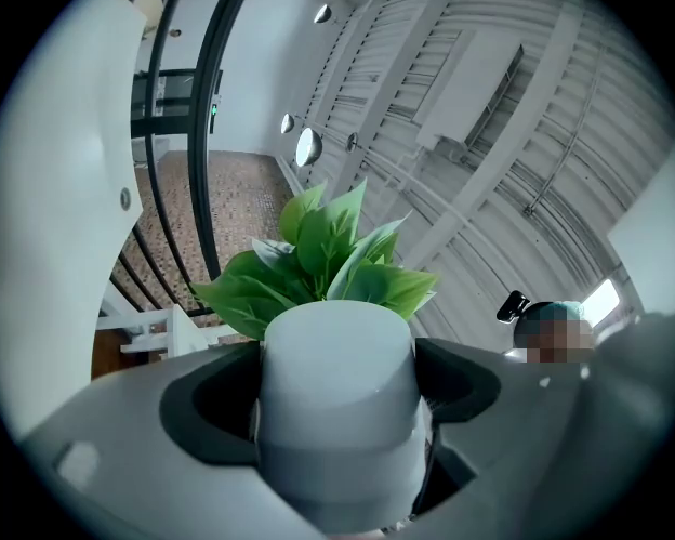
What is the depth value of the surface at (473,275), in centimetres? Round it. 142 centimetres
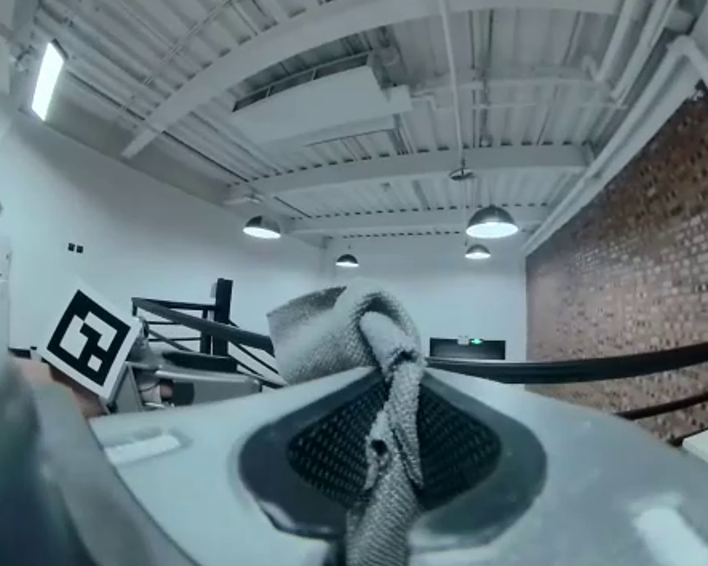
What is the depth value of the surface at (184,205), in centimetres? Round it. 369 centimetres
